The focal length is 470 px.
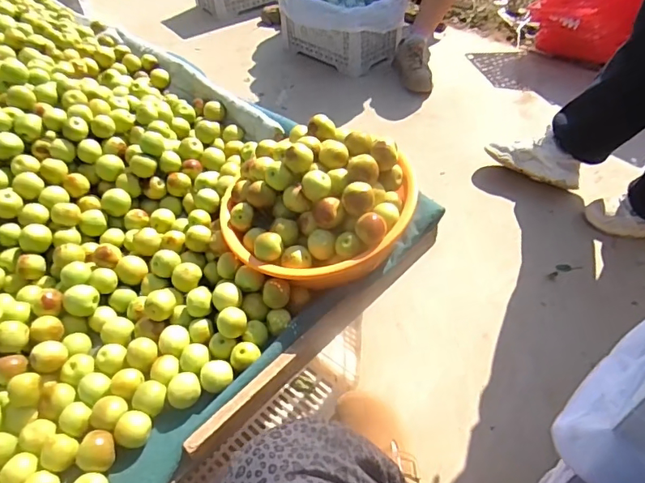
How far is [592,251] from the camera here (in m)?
1.21

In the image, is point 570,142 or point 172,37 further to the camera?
point 172,37

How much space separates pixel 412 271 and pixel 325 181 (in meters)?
0.66

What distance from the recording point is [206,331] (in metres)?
0.60

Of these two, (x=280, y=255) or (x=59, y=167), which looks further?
(x=59, y=167)

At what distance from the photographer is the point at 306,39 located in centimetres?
196.6

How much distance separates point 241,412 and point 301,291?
0.17 m

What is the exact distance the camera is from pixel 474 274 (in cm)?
117.5

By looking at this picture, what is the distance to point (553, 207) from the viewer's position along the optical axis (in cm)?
131.0

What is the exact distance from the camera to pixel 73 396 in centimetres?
55.3

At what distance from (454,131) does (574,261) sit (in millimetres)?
612

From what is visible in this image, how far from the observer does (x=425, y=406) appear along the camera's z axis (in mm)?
941

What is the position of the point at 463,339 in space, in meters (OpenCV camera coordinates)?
(0.312, 0.215, 1.046)

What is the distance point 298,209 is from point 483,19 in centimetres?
204.7

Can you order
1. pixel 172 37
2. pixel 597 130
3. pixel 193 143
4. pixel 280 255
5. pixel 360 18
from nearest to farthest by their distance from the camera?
pixel 280 255 < pixel 193 143 < pixel 597 130 < pixel 360 18 < pixel 172 37

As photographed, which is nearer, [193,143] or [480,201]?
[193,143]

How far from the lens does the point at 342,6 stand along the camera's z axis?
1752mm

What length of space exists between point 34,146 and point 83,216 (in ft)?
0.49

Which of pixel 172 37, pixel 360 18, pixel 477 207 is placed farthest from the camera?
pixel 172 37

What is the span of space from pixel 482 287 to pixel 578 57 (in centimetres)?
120.3

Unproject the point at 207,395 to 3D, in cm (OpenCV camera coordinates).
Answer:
(-13.3, 17.9, 54.9)

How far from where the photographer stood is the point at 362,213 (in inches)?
22.73

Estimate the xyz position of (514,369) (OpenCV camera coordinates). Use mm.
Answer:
(390, 261, 963)
